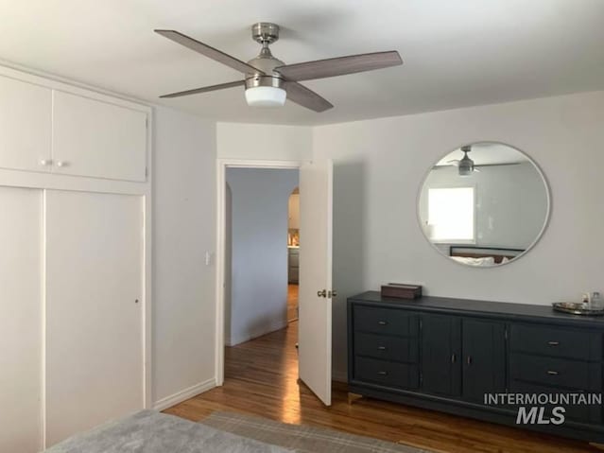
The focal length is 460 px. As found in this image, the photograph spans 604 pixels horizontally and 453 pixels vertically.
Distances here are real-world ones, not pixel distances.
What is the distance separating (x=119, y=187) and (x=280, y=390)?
217 centimetres

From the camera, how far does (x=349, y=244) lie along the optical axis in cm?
425

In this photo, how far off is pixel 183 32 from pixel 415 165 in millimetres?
2336

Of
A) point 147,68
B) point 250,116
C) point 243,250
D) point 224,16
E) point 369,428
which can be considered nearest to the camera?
point 224,16

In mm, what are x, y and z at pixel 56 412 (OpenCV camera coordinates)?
(-1546, 1172, 2899)

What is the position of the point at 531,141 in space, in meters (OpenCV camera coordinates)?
(1.73, -0.64, 3.47)

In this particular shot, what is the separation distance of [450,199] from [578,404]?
5.54ft

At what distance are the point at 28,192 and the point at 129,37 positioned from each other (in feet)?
3.92

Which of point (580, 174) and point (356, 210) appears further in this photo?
point (356, 210)

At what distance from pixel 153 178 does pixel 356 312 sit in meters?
1.93

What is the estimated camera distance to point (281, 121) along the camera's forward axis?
13.5 feet

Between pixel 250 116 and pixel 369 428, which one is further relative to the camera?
pixel 250 116

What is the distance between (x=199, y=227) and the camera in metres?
4.00

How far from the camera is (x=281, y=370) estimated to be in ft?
15.0

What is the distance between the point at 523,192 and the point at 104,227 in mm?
3069

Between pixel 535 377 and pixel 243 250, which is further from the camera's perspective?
pixel 243 250

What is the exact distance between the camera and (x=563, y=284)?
3352 mm

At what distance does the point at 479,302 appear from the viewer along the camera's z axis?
358 cm

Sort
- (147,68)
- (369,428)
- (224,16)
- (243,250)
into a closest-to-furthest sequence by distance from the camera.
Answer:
(224,16), (147,68), (369,428), (243,250)

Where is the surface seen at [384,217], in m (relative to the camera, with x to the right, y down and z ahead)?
(0.73, -0.08, 4.07)

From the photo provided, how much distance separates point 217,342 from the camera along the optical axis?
4175mm

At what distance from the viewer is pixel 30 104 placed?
2.75m

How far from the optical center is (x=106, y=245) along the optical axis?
3.22m
